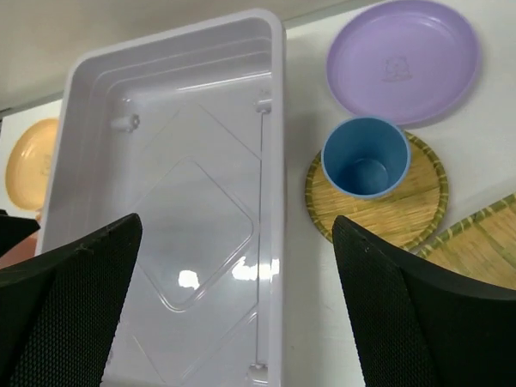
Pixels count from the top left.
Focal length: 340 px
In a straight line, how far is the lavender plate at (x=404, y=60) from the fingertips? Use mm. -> 449 mm
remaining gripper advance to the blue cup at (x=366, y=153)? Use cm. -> 23.1 cm
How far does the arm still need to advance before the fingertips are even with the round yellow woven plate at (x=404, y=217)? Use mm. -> 157 mm
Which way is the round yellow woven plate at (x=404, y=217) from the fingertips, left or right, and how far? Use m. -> right by 0.203 m
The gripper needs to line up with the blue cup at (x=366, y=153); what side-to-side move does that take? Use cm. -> right by 15.9 cm
